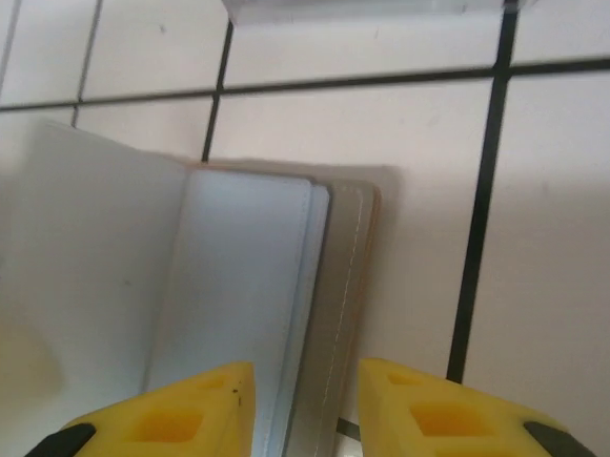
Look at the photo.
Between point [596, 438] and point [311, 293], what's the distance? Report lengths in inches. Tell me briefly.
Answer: Straight line: 2.8in.
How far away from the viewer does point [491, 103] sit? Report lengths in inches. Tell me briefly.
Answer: Depth: 4.2in.
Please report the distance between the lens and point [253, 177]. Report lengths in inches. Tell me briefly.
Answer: Close to 5.3in.
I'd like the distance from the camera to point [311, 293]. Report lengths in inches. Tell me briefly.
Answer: Roughly 4.6in.
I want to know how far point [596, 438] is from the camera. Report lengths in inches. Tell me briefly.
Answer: About 3.4in from the camera.
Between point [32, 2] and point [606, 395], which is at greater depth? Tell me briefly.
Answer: Point [32, 2], by depth.
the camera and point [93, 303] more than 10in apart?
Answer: No.
